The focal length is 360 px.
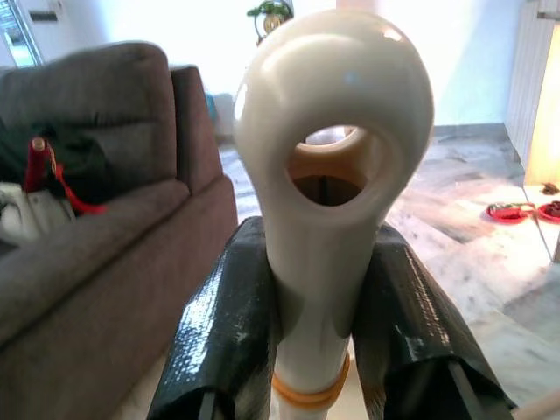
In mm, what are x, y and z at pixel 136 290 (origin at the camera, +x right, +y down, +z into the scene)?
(-365, 201, 883)

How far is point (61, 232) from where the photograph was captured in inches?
32.84

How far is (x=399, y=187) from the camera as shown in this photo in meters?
0.060

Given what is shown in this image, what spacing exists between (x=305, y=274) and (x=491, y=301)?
1.261 meters

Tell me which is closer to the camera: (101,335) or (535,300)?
(101,335)

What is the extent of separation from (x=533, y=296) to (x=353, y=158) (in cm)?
132.4

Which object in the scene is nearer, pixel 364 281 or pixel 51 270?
pixel 364 281

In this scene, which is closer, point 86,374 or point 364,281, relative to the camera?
point 364,281

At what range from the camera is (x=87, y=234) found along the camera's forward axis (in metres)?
0.826

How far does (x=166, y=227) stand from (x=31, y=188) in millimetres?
338

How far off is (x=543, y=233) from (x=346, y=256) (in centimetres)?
164.6

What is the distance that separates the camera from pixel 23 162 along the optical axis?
887 millimetres

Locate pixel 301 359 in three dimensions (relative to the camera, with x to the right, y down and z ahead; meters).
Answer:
(0.004, 0.037, 0.089)

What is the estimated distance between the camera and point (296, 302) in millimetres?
72

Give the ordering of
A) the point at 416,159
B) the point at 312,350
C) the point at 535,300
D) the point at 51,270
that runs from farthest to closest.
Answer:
the point at 535,300 > the point at 51,270 > the point at 312,350 > the point at 416,159

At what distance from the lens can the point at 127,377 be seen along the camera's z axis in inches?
35.21

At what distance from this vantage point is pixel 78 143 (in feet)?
3.087

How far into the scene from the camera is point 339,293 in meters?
0.070

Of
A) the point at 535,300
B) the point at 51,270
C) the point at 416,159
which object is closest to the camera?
the point at 416,159

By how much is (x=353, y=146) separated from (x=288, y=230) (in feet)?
0.065

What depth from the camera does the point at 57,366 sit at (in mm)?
801

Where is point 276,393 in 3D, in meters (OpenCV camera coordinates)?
(-0.002, 0.052, 0.100)

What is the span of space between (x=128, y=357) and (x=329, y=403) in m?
0.931
